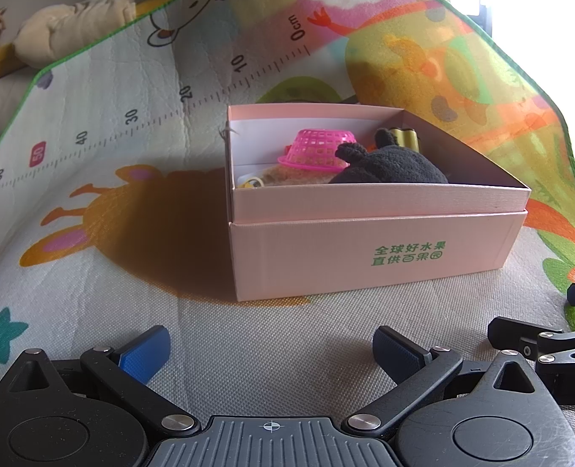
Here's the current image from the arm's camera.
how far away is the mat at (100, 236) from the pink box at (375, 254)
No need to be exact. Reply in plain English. The 3D distance between the pink box at (375, 254) and the mat at (100, 236) comes to 8 in.
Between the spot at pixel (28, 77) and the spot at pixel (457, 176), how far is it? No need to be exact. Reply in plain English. In the real scene, the spot at pixel (457, 176) and the spot at pixel (28, 77) are separated by 45 in, point to point.
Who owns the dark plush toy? Can't tell from the photo.
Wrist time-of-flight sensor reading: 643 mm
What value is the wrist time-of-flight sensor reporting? The wrist time-of-flight sensor reads 643 mm.
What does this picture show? A pink box holding a dark plush toy and other small items sits on a colorful cartoon-printed mat, with black gripper parts visible along the bottom edge.
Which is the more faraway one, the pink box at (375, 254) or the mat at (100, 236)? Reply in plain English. Between the pink box at (375, 254) and the mat at (100, 236), the one lying at greater depth is the mat.
